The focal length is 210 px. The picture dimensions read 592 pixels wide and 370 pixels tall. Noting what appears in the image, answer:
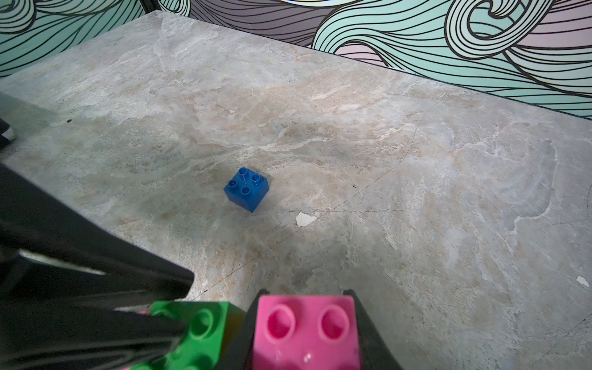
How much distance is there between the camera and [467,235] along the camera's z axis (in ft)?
0.684

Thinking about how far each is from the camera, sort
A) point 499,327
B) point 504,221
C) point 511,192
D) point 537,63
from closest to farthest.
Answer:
point 499,327 < point 504,221 < point 511,192 < point 537,63

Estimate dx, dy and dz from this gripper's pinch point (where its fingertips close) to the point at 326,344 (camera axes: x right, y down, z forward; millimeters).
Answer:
(7, -4, -31)

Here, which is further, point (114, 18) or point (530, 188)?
point (114, 18)

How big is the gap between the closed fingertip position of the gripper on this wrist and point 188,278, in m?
0.051

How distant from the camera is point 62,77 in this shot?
34.4 centimetres

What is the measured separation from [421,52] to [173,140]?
42.4cm

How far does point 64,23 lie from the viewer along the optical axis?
426 millimetres

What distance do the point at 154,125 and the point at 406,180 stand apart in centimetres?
33.9

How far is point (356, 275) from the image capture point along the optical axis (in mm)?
185

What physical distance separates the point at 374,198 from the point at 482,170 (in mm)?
146

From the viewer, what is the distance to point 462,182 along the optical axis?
0.801 feet

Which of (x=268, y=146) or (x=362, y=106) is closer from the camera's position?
(x=268, y=146)

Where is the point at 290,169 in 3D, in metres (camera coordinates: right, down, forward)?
(-0.013, -0.015, 0.249)

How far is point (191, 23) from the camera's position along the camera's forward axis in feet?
1.564

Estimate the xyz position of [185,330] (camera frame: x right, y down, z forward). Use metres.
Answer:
(-0.045, 0.054, 0.081)

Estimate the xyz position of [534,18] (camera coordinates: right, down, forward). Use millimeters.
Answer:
(324, -215, 288)

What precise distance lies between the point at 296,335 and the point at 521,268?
24.3 centimetres

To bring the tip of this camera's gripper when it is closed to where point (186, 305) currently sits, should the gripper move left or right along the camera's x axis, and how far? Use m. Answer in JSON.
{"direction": "left", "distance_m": 0.049}

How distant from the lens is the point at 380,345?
0.065 m

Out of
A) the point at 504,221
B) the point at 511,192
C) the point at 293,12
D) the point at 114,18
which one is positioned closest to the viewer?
the point at 504,221

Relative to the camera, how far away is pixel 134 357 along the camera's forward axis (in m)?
0.071

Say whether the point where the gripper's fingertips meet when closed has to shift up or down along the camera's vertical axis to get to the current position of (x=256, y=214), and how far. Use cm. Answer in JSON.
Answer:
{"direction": "up", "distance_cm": 2.0}

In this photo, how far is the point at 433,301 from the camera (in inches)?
6.89

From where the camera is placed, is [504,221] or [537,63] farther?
[537,63]

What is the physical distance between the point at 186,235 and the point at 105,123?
0.721ft

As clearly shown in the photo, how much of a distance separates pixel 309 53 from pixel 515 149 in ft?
1.172
